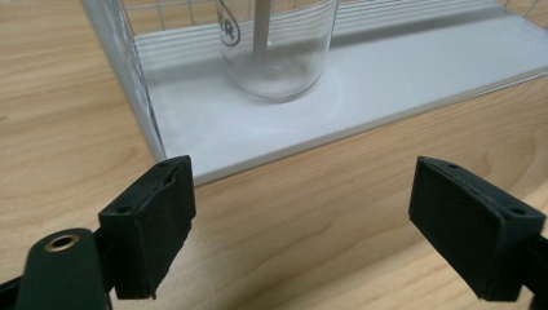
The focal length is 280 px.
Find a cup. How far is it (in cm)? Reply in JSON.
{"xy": [277, 31], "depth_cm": 14.8}
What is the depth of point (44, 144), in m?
0.179
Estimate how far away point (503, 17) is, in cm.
30.4
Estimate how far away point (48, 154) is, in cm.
17.4
